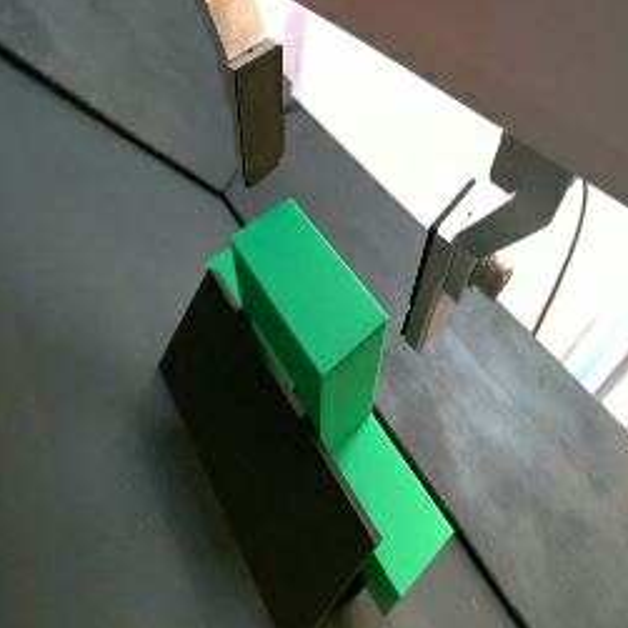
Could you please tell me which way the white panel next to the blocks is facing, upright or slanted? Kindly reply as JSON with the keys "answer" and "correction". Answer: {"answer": "slanted", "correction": "The panel next to the blocks is black, not white."}
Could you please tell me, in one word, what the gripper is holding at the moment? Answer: Nothing
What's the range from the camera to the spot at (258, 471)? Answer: 16.1 cm
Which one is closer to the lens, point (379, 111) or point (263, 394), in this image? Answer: point (263, 394)
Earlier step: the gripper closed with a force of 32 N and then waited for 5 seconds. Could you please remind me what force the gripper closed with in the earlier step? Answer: It was 32 N.
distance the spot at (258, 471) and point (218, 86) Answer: 45.9 cm
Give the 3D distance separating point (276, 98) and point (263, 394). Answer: 8.9 cm
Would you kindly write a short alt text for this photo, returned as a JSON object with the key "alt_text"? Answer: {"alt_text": "Open gripper fingers above a green block structure beside a slanted black panel on a dark surface"}
